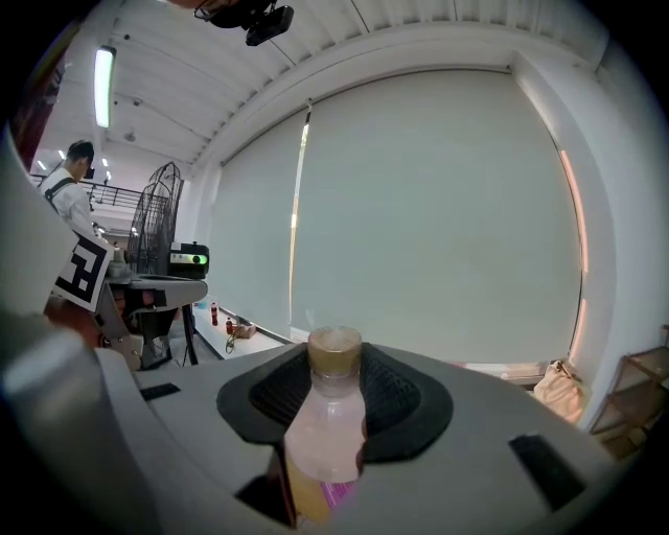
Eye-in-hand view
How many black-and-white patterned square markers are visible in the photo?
One

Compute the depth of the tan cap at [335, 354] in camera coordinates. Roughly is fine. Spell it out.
Nine centimetres

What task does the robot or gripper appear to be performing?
Grasping or handling a bottle

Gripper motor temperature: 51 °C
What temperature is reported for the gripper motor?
51 °C

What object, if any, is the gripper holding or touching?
A pale pink bottle with a yellowish cap

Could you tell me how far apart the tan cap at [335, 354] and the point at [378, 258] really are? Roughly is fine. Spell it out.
Seventy-two centimetres

